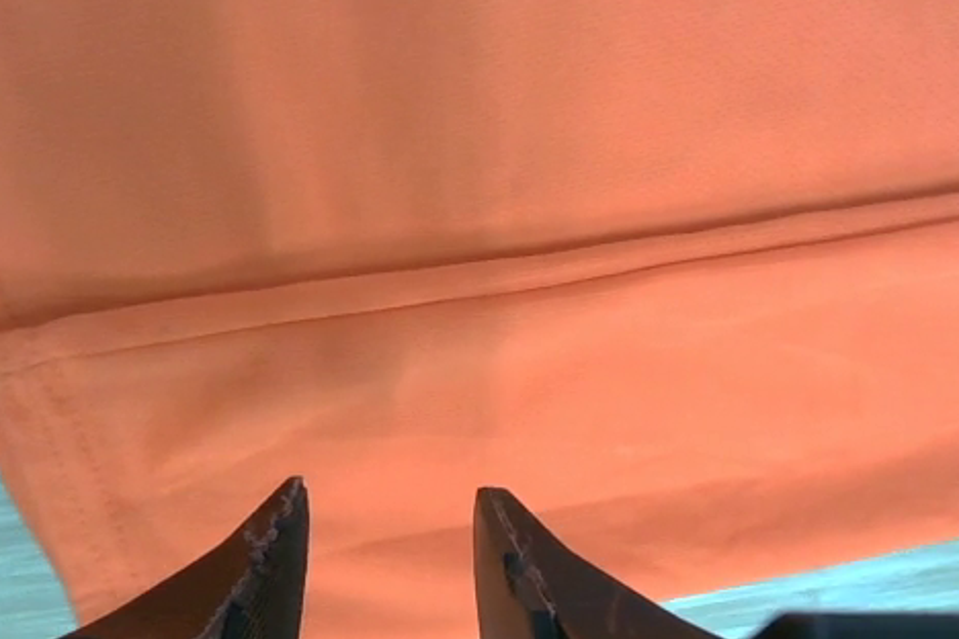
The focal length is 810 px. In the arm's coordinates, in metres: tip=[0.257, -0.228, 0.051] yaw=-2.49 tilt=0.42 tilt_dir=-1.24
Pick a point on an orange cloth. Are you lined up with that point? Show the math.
Orange cloth: pixel (650, 222)
Spot straight below the gripper: (372, 402)
Error right in the picture ≈ 0.060 m
Error up in the picture ≈ 0.040 m
Picture right, in the arm's axes = (cos(yaw), sin(yaw)) = (cos(-2.49), sin(-2.49)) = (-0.795, -0.606)
Picture up, in the arm's axes = (-sin(yaw), cos(yaw)) = (0.606, -0.795)
Move = error right × picture right + error up × picture up = 0.060 × (-0.795, -0.606) + 0.040 × (0.606, -0.795) = (-0.023, -0.068) m
New position = tip + move = (0.257, -0.228) + (-0.023, -0.068) = (0.234, -0.296) m
Length of the move = √((-0.023)² + (-0.068)²) = 0.072 m
Lined up (within 0.02 m)? 0.072 ≥ 0.02, so no
